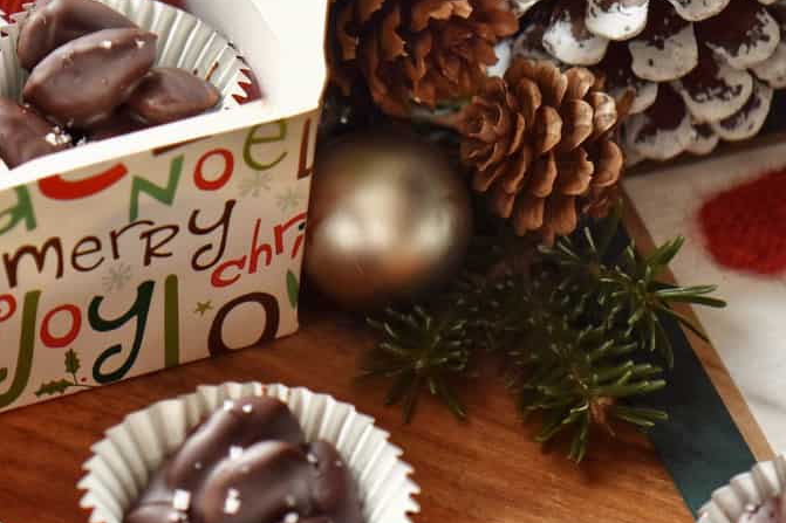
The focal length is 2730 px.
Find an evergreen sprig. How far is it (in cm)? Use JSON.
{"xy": [545, 332], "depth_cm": 50.9}
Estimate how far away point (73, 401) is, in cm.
50.7
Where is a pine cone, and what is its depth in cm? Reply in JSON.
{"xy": [415, 12], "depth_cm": 51.4}
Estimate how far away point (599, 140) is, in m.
0.509
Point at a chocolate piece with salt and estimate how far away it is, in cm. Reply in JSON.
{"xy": [231, 435], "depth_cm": 46.8}
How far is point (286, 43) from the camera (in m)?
0.509
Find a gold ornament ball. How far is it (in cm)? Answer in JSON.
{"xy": [384, 220], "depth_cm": 50.9}
